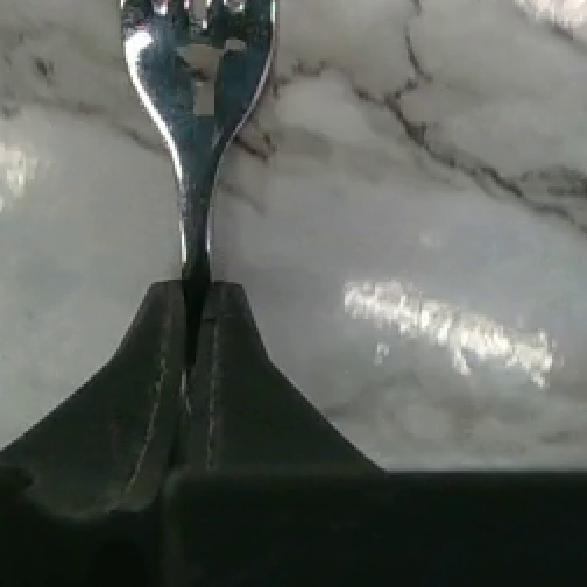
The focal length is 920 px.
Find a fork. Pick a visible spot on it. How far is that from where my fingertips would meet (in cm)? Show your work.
Where the fingertips would meet: at (201, 305), depth ~ 14.9 cm
Fork: at (199, 64), depth ~ 13.8 cm
Forward = object depth - fingertip depth = 13.8 - 14.9 = -1.1 cm
Right of the fingertips ~ 0.0 cm
Down from the fingertips ~ -3.8 cm
Total distance = sqrt(forward**2 + right**2 + down**2) = sqrt((-1.1)**2 + 0.0**2 + (-3.8)**2) = 4.0 cm
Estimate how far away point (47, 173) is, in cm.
14.8
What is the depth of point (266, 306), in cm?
15.5
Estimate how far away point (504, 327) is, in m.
0.15
